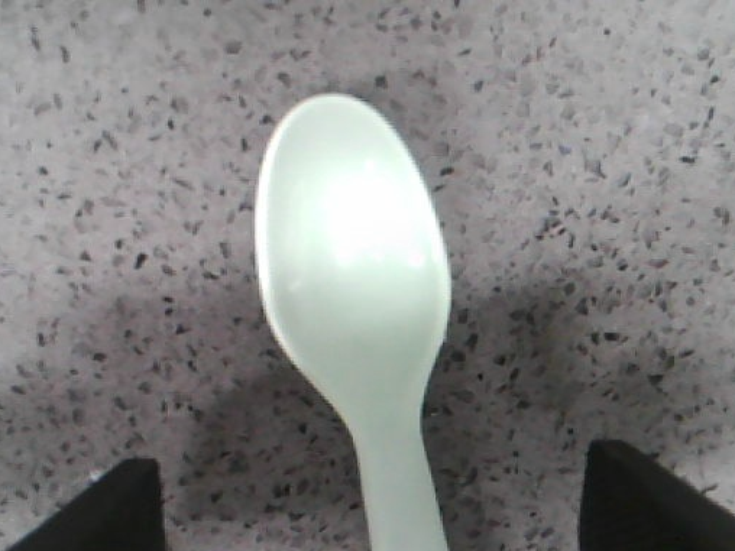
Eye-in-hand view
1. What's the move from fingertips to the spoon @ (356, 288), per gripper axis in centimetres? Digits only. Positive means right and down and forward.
[-0.2, -2.9, +2.2]
